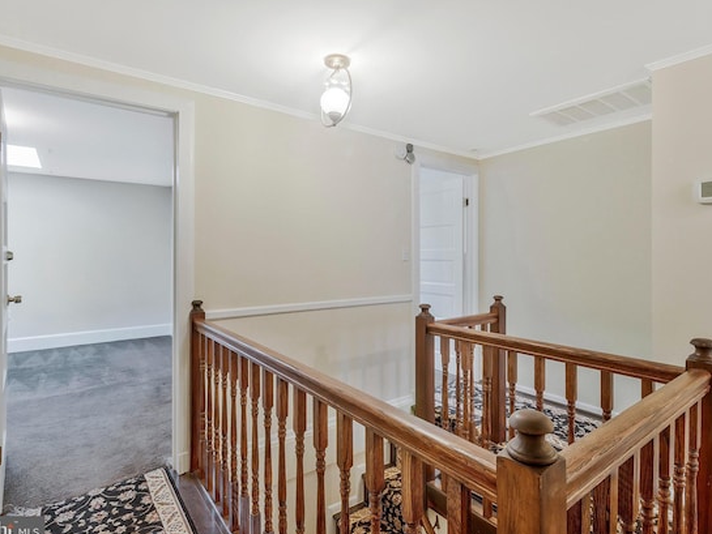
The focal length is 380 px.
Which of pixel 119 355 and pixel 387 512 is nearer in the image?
pixel 387 512

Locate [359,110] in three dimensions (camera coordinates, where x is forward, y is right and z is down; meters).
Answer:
(2.65, 0.03, -1.08)

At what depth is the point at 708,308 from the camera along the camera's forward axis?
183 centimetres

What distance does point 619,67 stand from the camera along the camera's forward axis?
1999mm

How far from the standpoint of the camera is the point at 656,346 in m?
2.00

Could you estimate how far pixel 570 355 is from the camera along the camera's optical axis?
62.2 inches

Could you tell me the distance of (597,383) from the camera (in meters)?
2.88

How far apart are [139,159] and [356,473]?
153 inches

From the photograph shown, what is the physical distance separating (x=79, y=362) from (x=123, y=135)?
112 inches

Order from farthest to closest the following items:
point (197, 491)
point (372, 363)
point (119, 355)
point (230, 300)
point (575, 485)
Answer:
1. point (119, 355)
2. point (372, 363)
3. point (230, 300)
4. point (197, 491)
5. point (575, 485)

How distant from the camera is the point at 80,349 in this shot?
17.2ft

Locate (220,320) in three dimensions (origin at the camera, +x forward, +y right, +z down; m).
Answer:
(2.38, -0.83, 0.33)

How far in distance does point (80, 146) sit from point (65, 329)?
2859 mm

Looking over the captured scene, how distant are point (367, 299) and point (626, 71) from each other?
2159mm

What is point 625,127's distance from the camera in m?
2.73

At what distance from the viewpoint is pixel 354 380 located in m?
2.93

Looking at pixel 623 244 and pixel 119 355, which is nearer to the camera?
pixel 623 244

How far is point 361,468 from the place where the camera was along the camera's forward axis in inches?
110

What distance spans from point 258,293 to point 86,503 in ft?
4.44

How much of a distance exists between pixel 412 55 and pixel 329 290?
1607 mm

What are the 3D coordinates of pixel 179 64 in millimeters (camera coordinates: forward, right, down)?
(2072, -931, -1075)

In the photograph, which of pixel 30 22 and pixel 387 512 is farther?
pixel 387 512

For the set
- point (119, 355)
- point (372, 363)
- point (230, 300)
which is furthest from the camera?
point (119, 355)
